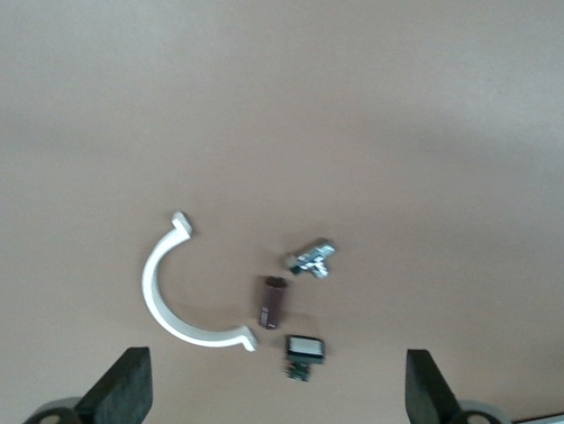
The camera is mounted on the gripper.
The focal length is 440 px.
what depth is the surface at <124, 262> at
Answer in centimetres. 54.9 centimetres
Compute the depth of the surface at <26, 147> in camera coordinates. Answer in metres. 0.504 metres
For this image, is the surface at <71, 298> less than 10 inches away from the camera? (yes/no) no
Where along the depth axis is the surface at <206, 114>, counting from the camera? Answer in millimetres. 492 millimetres
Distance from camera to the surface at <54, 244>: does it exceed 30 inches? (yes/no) no
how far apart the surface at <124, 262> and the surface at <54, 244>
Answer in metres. 0.085 metres
